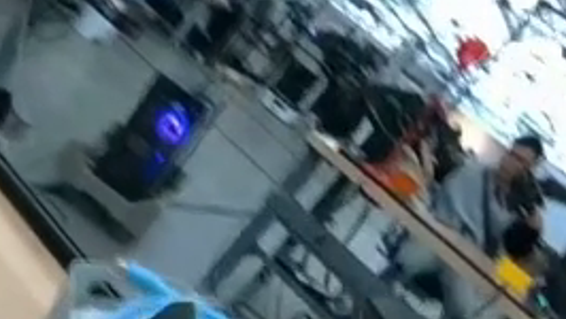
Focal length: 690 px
The depth of point (545, 300) is 9.9 feet.
Point (62, 296) appears at a camera distance of 1.5 feet.
Depth comparison of point (533, 45) and point (543, 194): the farther is point (533, 45).
The camera depth at point (35, 5) is 9.8 feet.
From the viewpoint of this photo, point (267, 305) is 10.7 feet away.
